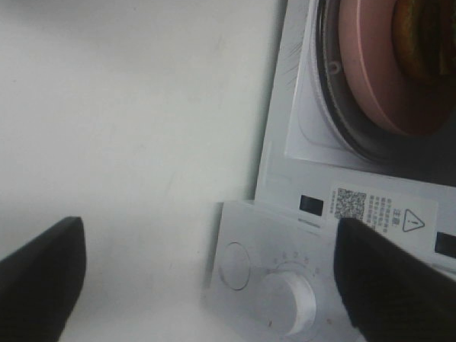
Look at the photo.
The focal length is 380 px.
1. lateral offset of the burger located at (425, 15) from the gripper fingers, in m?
right: 0.207 m
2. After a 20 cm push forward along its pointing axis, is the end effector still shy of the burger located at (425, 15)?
yes
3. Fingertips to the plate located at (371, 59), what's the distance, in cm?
30.8 cm
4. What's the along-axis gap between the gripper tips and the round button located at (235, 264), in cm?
15.4 cm
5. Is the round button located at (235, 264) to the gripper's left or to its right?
right
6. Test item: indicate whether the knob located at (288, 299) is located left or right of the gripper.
right
